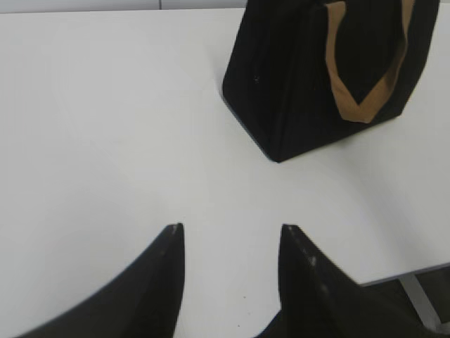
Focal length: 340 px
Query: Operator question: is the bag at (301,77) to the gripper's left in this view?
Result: no
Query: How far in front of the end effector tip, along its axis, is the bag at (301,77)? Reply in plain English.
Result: To be level with the bag at (301,77), the gripper must still advance 27.9 centimeters.
